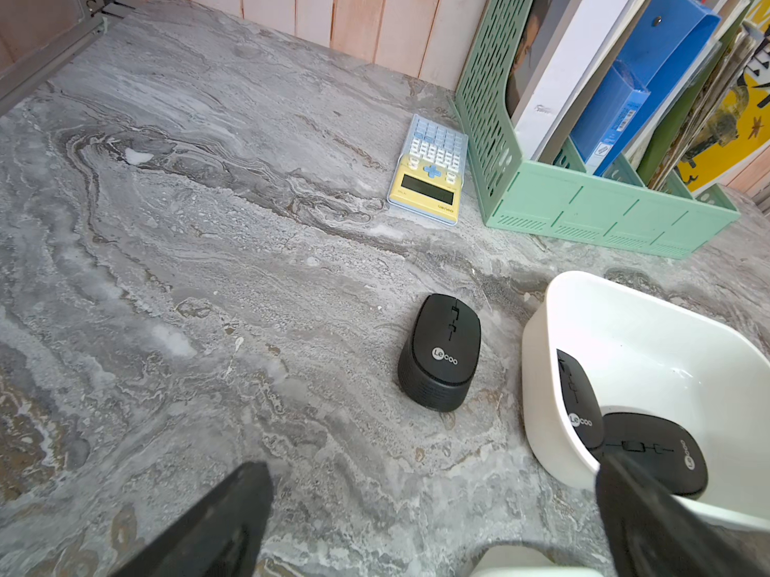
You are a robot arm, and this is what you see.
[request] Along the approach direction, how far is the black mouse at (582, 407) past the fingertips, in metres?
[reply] 0.130 metres along the approach axis.
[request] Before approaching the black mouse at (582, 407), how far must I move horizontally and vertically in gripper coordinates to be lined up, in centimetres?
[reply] Shift 11.3 centimetres to the right and 11.6 centimetres down.
